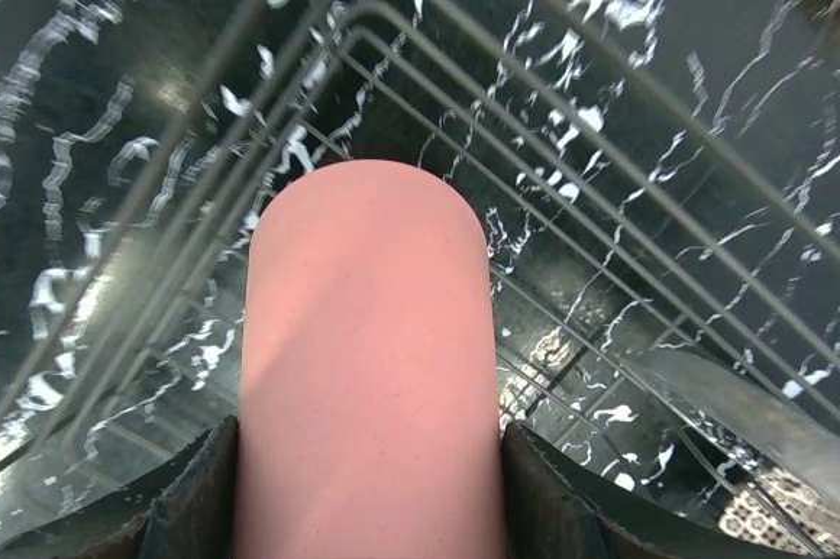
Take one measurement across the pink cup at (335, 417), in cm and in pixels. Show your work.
Real size: about 6.0 cm
Opposite edges: (241, 417), (497, 417)
Size in the image = 497 - 241 = 256 px
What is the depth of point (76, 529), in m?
0.08
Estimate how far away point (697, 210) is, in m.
0.27
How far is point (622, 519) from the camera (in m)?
0.08
